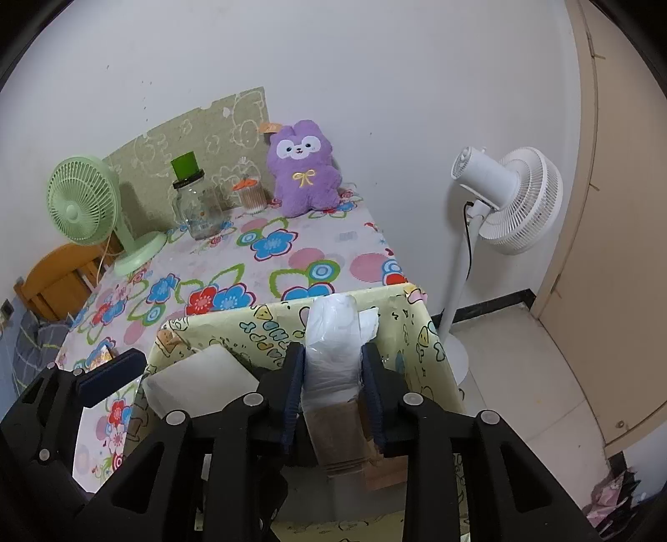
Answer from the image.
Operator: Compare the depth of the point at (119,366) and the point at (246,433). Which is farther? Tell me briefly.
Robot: the point at (119,366)
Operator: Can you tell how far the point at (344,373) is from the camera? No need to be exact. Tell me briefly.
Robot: Looks like 11 centimetres.
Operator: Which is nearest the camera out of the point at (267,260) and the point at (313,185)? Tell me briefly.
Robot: Going with the point at (267,260).
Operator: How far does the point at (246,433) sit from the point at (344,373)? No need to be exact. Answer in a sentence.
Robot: I'd say 6 centimetres.
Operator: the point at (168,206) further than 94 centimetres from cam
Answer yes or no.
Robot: no
